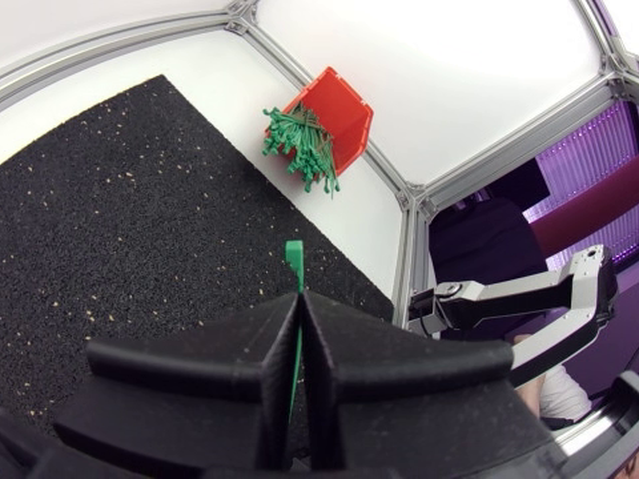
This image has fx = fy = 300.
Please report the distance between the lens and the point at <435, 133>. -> Approx. 0.713 meters
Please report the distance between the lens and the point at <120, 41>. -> Approx. 0.311 meters
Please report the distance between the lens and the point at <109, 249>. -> Approx. 0.250 meters
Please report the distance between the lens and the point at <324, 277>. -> Approx. 0.463 meters
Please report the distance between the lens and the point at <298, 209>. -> Approx. 0.484 meters
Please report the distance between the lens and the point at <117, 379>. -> Approx. 0.036 meters
